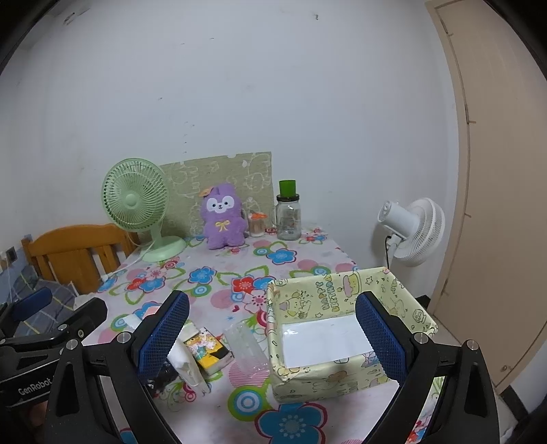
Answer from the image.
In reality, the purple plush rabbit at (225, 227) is 126 millimetres wide.
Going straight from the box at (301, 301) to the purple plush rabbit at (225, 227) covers 400 millimetres.
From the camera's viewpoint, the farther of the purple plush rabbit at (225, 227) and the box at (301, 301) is the purple plush rabbit.
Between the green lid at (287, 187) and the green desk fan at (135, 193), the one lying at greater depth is the green lid.
